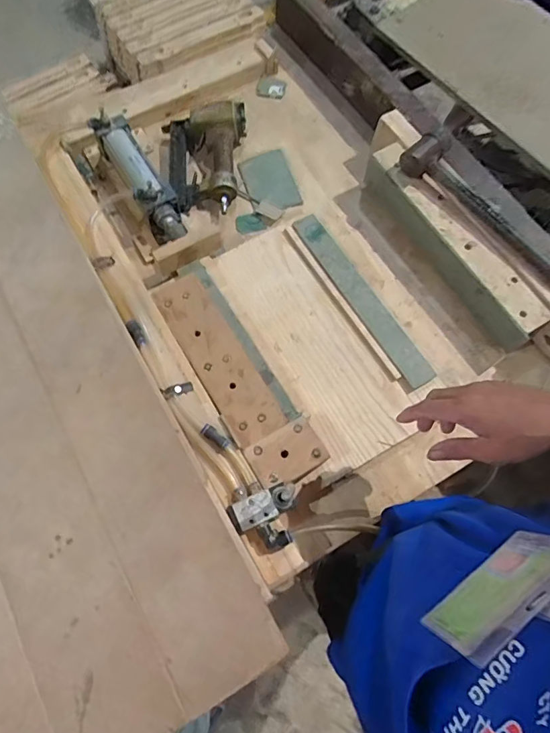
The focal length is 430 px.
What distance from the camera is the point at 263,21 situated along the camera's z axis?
1869 mm

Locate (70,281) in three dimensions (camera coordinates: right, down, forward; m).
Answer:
(-0.280, -0.116, 0.576)

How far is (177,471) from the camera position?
0.499 meters

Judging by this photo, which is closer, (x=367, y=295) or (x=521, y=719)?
(x=521, y=719)

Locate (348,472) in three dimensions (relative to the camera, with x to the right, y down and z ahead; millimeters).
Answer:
(109, 160, 659)

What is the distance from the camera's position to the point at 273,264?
0.772 meters

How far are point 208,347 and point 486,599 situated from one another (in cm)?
46.9

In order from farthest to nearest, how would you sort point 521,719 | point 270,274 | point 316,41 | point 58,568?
point 316,41 → point 270,274 → point 58,568 → point 521,719

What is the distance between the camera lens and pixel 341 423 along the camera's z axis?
0.680 m

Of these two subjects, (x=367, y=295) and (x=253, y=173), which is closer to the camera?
(x=367, y=295)

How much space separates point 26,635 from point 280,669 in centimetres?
108.2

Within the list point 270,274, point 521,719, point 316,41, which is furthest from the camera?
point 316,41

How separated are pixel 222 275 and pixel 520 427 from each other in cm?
50.3

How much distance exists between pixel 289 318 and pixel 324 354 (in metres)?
0.086

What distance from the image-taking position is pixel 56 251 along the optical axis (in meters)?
0.592

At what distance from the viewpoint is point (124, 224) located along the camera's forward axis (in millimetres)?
813

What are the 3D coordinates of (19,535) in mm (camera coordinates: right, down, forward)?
(-287, 189, 463)

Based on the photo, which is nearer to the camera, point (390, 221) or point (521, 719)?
point (521, 719)

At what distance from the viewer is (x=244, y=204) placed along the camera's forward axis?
842 millimetres

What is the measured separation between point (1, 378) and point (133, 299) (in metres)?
0.218

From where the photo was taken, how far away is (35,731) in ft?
1.316

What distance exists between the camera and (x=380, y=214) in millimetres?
810

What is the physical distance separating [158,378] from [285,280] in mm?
293
